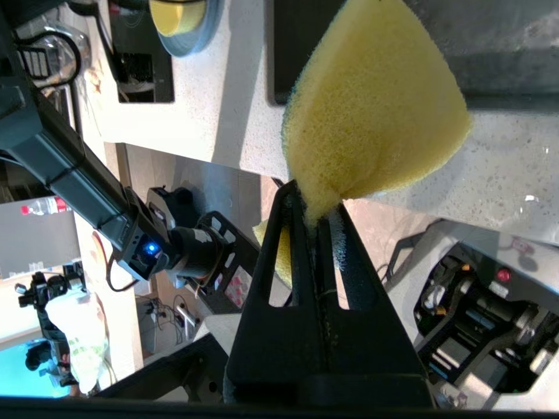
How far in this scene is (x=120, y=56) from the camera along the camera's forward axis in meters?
0.90

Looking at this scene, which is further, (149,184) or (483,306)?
(149,184)

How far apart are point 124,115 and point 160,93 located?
221 mm

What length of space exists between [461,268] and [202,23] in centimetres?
87.6

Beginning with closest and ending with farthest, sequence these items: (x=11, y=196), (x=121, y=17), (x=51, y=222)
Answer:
(x=121, y=17), (x=11, y=196), (x=51, y=222)

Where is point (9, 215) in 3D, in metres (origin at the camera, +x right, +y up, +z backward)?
(-0.977, -0.020, -1.327)

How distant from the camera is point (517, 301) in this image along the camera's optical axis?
930 millimetres

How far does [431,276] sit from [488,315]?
16.8cm

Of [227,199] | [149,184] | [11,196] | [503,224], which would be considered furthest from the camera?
[149,184]

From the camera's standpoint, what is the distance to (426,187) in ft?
1.21

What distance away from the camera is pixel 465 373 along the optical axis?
0.86 metres

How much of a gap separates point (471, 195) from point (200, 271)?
1.507 ft

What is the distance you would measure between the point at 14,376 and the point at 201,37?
5101mm

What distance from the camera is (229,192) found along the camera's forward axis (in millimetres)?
2192

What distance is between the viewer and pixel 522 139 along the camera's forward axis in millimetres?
300

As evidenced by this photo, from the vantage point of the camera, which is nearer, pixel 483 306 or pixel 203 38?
pixel 203 38

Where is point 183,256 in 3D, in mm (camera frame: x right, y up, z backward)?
(-159, -77, -619)

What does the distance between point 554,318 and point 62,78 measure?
1458mm

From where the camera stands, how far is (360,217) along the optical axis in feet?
4.88

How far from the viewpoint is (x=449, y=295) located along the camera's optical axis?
1054mm

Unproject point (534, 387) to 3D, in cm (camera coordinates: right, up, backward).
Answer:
(60.3, -42.3, -89.3)

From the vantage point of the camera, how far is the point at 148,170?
119.74 inches

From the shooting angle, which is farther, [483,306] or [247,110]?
[483,306]
